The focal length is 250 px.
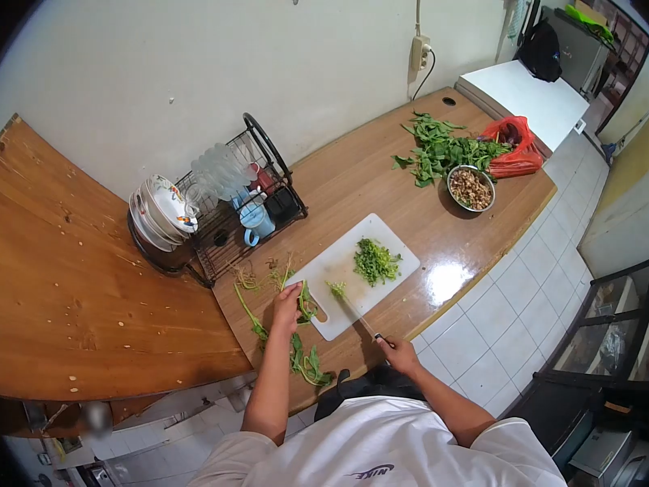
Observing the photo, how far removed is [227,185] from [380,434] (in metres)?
0.662

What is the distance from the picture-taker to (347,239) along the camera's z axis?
78.2 centimetres

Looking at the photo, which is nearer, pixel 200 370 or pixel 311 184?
pixel 200 370

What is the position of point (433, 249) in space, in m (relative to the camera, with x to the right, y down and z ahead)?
(0.340, 0.017, 0.729)

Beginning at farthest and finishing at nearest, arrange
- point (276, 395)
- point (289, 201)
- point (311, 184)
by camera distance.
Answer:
point (311, 184) → point (289, 201) → point (276, 395)

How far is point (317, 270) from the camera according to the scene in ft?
2.504

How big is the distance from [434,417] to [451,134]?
3.176 feet

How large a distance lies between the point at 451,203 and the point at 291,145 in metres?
0.599

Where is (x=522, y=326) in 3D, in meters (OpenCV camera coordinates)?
(1.271, 0.529, 1.166)

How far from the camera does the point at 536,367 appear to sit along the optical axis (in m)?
1.024

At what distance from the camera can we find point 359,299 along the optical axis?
71.5 centimetres

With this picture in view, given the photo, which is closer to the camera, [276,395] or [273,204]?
[276,395]

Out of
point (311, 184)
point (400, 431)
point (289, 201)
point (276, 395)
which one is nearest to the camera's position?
point (400, 431)

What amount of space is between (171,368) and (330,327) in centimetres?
45.8

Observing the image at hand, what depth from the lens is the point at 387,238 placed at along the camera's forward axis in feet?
2.498

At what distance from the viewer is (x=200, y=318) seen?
0.620 m

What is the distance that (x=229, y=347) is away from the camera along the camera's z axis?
0.650m

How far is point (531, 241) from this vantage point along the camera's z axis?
1309 mm

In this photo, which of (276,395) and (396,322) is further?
(396,322)

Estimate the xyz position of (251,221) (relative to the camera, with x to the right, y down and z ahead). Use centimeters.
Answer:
(-21.2, -6.4, 70.6)

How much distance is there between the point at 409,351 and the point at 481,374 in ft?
3.491

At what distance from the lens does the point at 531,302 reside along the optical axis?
1.183 m

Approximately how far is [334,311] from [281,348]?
0.763ft
